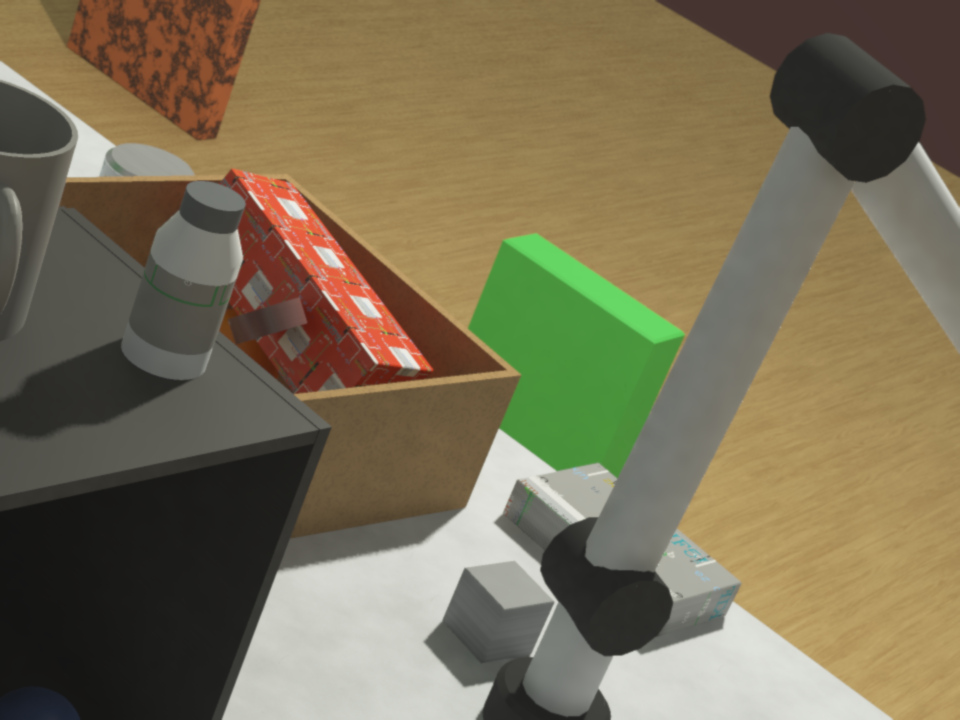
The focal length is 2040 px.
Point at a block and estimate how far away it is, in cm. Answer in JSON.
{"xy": [498, 611], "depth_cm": 135.7}
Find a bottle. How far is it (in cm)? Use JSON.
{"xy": [186, 284], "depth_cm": 100.4}
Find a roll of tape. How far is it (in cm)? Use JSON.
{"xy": [267, 321], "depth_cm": 142.7}
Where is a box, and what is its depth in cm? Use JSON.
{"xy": [326, 292], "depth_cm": 146.8}
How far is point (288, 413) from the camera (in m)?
1.041
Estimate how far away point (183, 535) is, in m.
1.116
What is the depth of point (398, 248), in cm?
413.7
